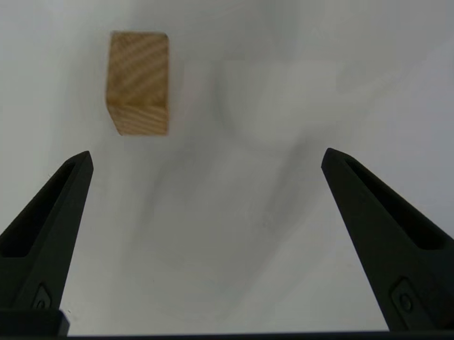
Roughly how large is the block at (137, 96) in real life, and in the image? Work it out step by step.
Real span: about 4.9 cm
Endpoints: (137, 31), (137, 135)
Apparent span = 135 - 31 = 104 px
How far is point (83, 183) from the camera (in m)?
0.115
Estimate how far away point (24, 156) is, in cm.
16.7
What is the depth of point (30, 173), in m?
0.172
